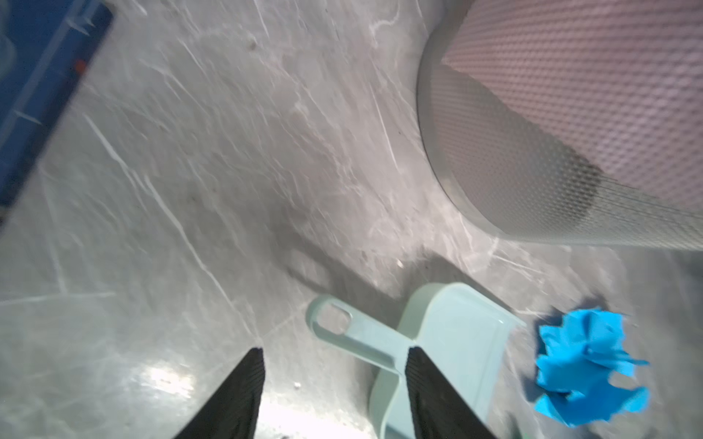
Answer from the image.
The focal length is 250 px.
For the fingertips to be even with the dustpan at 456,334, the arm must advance 77 mm.
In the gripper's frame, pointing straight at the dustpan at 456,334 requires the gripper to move down.
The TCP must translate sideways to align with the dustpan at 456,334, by 98 mm right.
